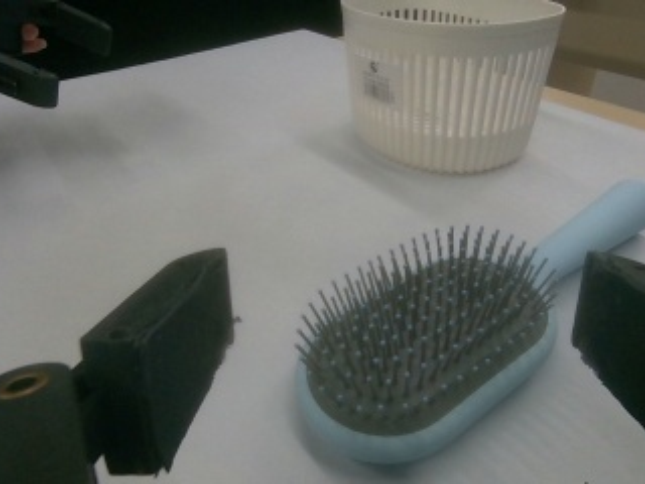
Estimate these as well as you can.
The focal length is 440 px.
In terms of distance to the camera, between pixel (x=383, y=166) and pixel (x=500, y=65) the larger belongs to pixel (x=383, y=166).
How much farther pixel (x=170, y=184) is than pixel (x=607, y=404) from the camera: 17 cm.
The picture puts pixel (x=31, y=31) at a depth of 36 cm.
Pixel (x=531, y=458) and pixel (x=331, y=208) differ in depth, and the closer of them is pixel (x=531, y=458).
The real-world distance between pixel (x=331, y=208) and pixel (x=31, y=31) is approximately 28 cm.
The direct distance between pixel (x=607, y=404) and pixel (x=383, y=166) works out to 22 cm.
